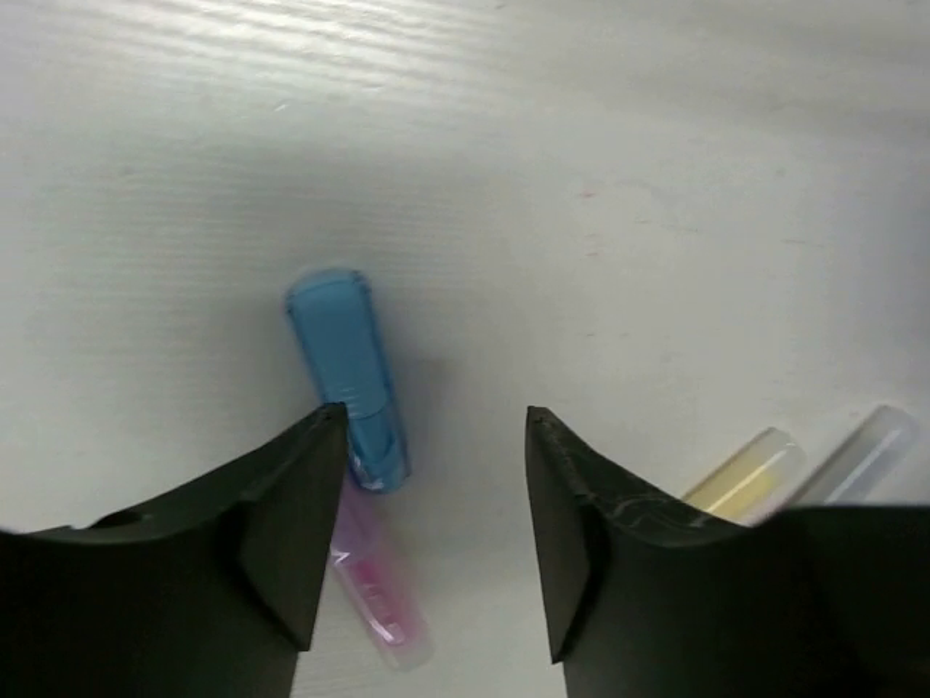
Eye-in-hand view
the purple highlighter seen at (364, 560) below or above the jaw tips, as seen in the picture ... Below.
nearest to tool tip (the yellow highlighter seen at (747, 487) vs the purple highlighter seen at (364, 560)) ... The purple highlighter.
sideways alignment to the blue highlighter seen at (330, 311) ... Left: 3 centimeters.
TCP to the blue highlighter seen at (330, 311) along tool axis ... 4 centimeters.
